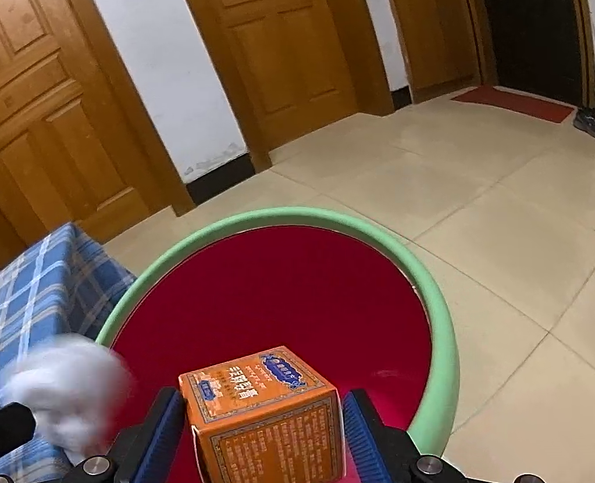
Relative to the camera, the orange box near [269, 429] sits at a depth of 9.7 cm.
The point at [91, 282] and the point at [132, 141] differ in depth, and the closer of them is the point at [91, 282].
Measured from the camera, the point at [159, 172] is 154.1 cm away.
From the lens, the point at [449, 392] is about 12.5 cm away.
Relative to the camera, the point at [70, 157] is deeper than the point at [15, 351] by 125.7 cm.
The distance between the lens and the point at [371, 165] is 154.9 cm.
